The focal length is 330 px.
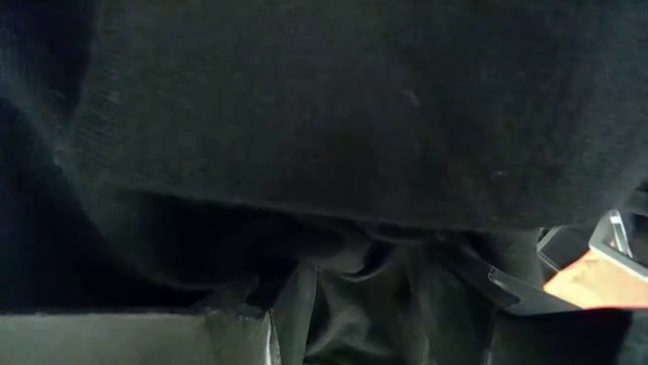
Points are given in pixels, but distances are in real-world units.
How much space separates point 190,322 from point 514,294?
0.188 feet

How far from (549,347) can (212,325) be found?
0.04 metres

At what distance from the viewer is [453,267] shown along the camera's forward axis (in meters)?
0.07

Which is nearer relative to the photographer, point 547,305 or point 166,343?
point 166,343

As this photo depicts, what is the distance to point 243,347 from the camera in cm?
4.6

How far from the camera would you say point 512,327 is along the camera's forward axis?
52 millimetres

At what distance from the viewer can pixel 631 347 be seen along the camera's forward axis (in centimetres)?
3.6

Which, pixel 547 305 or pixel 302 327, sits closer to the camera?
pixel 547 305

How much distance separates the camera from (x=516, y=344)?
5.1 cm

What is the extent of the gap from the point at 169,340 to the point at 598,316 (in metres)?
0.05

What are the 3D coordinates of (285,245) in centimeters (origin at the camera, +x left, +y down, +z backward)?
(1.1, 1.6, -8.8)

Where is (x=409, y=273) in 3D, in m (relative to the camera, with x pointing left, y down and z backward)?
(-0.025, 0.026, -0.099)

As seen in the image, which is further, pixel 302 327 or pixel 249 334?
pixel 302 327

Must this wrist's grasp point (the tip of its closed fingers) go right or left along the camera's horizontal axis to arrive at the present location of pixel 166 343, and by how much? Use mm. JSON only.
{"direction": "left", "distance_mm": 28}

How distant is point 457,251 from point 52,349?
0.08 metres

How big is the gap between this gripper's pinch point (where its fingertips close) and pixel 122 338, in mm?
81

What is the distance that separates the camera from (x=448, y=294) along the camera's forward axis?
2.89 inches

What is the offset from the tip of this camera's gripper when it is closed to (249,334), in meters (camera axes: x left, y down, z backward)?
(0.022, 0.003, 0.061)

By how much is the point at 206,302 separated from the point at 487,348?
0.05 m

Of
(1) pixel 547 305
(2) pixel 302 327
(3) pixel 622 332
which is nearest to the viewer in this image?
(3) pixel 622 332

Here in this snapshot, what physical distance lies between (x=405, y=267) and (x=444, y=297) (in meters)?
0.03

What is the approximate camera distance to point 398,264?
0.11 meters

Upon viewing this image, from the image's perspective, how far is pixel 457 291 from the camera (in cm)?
6.9

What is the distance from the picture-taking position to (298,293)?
0.264 ft

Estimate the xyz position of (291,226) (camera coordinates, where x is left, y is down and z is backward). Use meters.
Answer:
(0.010, 0.012, -0.095)

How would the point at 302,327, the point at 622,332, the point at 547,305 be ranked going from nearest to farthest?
the point at 622,332, the point at 547,305, the point at 302,327
